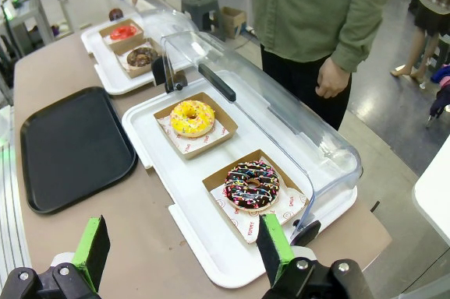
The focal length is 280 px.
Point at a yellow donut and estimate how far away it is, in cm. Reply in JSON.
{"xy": [193, 117], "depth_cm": 60.5}
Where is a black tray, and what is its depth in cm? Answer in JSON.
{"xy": [78, 152], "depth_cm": 60.3}
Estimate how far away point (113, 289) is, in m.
0.396
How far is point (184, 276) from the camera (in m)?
0.406
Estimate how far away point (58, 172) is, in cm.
56.9
